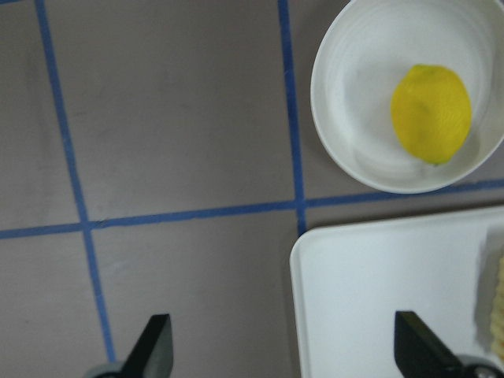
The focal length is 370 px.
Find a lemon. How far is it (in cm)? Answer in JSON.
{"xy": [431, 102], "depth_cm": 30.9}
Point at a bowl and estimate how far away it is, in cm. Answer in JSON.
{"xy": [376, 38], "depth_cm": 35.4}
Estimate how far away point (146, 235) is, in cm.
40.7
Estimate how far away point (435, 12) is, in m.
0.346
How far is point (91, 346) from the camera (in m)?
0.438
